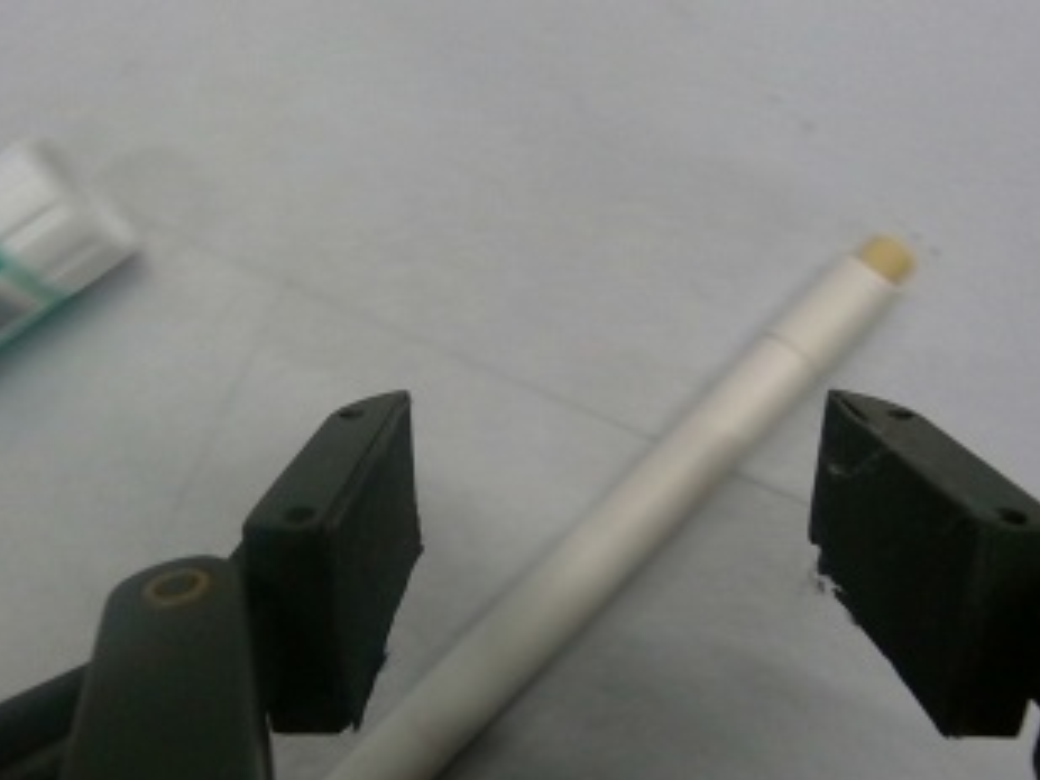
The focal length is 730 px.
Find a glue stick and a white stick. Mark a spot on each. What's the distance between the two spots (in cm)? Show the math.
Glue stick: pixel (15, 240), depth ~ 12.3 cm
White stick: pixel (540, 613), depth ~ 13.5 cm
Offset in the image plane ~ 11.1 cm
Depth offset = 13.5 - 12.3 = 1.2 cm
Distance = sqrt(offset in the image plane**2 + depth offset**2) = sqrt(11.1**2 + 1.2**2) = 11.2 cm
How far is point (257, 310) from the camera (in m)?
0.144
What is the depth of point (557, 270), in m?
0.143
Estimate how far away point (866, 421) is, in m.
0.089
